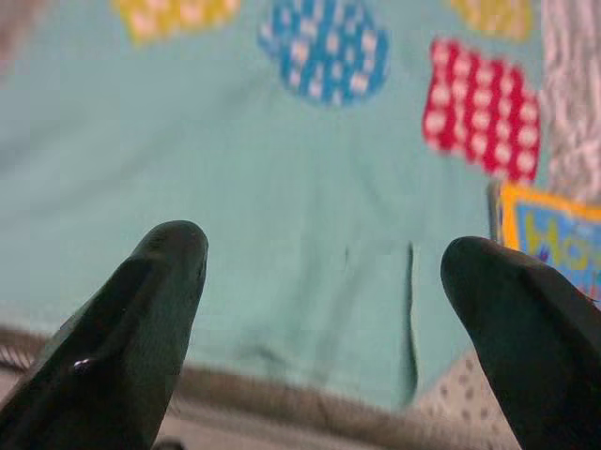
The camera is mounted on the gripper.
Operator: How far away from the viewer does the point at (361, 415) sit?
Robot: 280 millimeters
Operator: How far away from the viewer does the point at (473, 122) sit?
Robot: 394 millimeters
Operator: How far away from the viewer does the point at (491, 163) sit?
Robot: 383 millimeters
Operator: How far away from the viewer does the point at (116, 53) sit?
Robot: 307 millimeters
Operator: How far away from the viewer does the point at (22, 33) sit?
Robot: 291 millimeters
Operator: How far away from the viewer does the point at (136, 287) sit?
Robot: 67 millimeters
